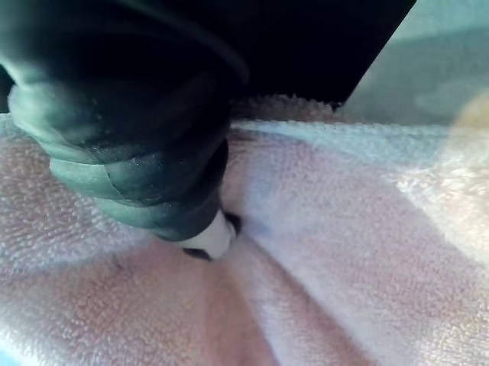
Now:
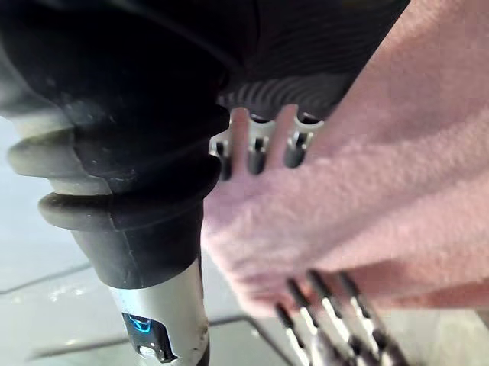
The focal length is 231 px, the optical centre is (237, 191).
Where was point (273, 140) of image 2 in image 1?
out of view
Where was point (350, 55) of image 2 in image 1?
on the gripper
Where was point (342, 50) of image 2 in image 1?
on the gripper
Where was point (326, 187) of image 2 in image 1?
out of view
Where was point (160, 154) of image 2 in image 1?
on the gripper
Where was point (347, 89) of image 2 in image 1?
on the gripper
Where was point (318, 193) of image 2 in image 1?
out of view
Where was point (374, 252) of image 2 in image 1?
out of view
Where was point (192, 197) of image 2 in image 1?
on the gripper
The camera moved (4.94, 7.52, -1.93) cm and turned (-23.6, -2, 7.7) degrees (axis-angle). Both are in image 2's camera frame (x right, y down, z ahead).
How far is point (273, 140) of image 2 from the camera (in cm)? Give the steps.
In image 1: out of view, so can't triangulate
Depth by eye ≈ 16.2 cm
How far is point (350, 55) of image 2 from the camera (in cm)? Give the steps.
In image 1: it moves with the camera, so can't triangulate
Depth by eye ≈ 6.8 cm
